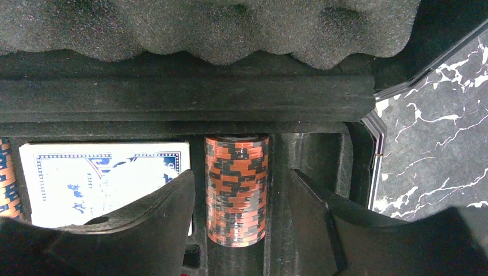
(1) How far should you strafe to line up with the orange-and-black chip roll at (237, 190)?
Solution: 0.002 m left
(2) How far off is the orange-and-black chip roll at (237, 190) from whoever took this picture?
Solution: About 0.143 m
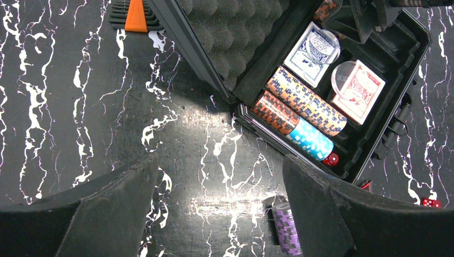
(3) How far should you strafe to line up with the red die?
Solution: 0.176 m right
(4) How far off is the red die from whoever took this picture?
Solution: About 0.366 m
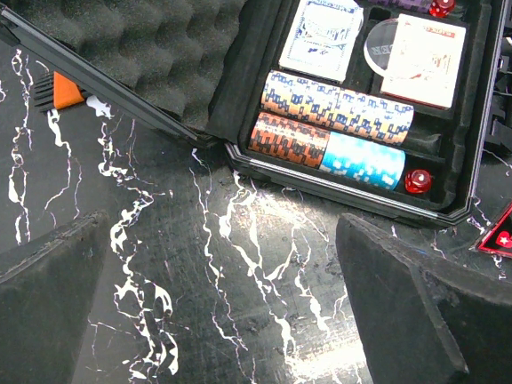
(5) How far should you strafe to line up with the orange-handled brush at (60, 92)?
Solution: 0.179 m left
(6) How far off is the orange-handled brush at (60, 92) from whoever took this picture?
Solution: About 0.416 m
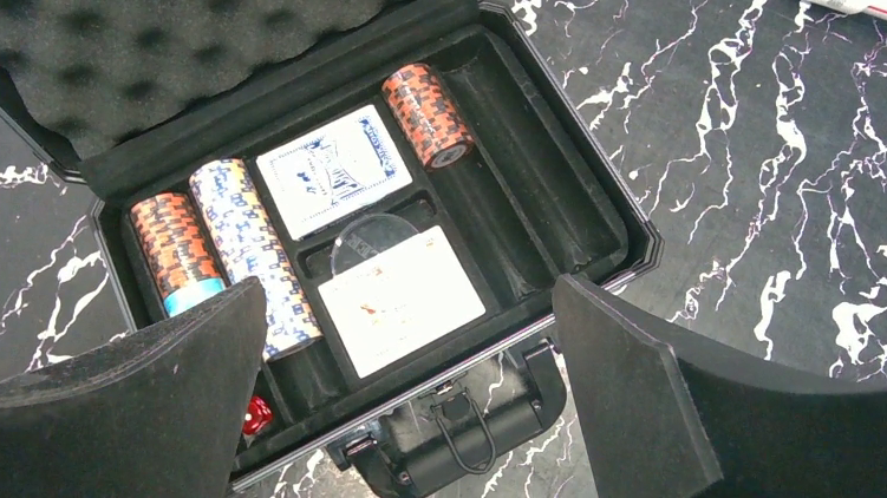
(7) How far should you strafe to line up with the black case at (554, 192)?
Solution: 0.101 m right
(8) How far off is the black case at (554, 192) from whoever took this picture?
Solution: About 0.362 m
